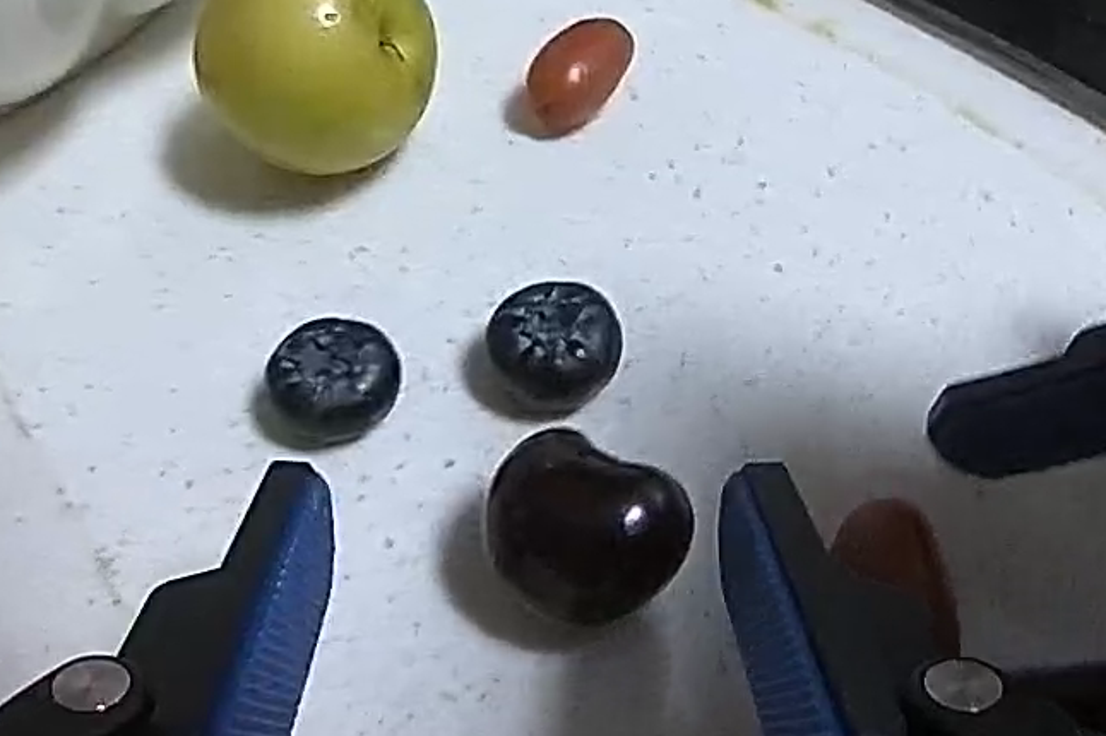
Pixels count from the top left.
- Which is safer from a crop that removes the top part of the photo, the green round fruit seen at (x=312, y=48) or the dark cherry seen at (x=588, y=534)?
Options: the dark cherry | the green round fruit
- the dark cherry
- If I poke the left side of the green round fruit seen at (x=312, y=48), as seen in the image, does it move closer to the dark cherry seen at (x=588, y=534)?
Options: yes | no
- yes
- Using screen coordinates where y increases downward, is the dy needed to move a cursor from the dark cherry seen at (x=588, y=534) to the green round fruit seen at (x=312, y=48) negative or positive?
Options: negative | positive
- negative
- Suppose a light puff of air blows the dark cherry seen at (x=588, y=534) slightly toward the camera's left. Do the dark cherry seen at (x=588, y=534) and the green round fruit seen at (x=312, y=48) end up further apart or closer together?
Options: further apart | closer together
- closer together
